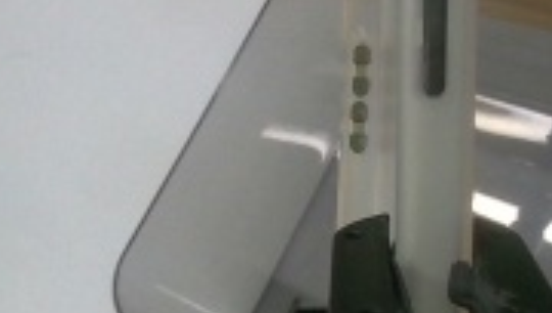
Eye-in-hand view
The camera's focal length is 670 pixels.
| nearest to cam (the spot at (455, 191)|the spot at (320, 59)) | the spot at (455, 191) |
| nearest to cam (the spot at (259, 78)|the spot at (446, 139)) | the spot at (446, 139) |
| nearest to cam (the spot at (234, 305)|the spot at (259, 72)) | the spot at (259, 72) |
